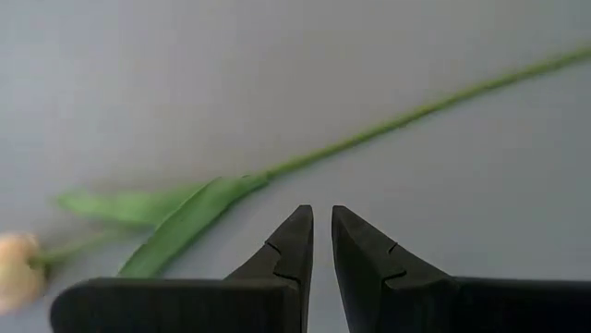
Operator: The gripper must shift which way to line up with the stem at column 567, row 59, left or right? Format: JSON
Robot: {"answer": "right"}
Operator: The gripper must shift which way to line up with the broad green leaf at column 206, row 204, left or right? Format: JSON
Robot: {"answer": "left"}
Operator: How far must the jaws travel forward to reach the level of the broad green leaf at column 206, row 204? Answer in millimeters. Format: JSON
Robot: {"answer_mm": 35}
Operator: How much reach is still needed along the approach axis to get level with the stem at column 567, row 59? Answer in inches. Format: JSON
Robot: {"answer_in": 2.4}
